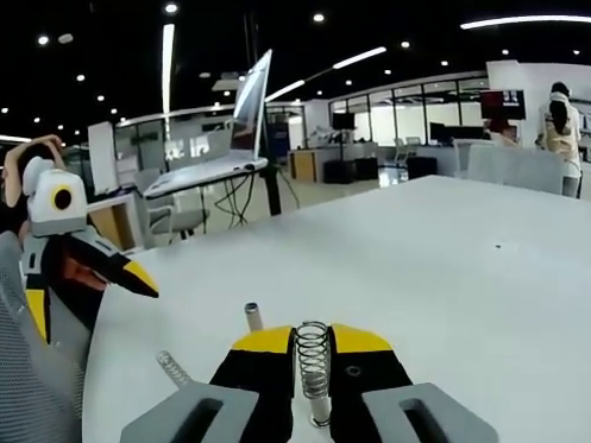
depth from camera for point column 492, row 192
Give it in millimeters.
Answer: about 657 mm
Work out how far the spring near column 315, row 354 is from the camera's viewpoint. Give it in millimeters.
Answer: about 114 mm
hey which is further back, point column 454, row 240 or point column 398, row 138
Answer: point column 398, row 138
